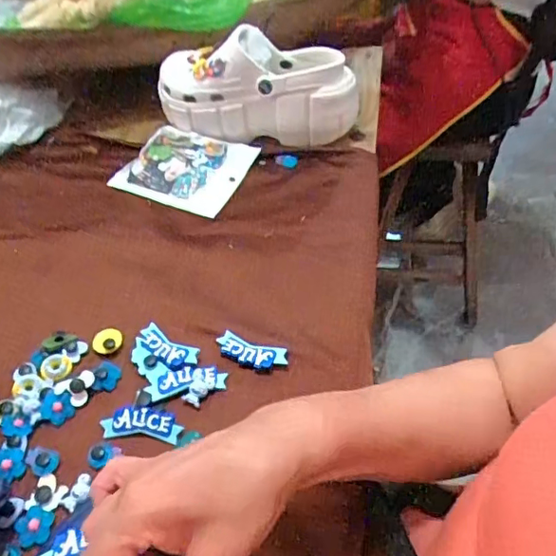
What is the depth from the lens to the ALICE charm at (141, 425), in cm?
41.0
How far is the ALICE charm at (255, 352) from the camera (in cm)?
44.7
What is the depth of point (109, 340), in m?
0.462
